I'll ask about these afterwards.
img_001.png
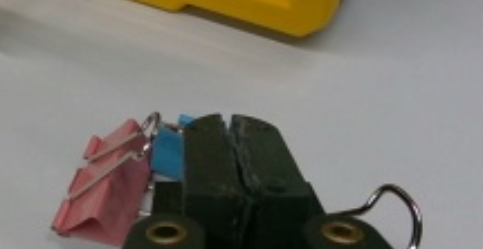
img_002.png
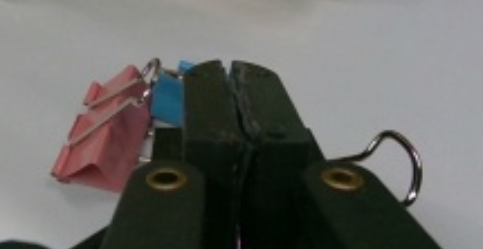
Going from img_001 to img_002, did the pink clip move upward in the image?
yes
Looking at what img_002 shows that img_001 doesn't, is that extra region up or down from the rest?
down
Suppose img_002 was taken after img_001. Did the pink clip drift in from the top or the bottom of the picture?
the bottom
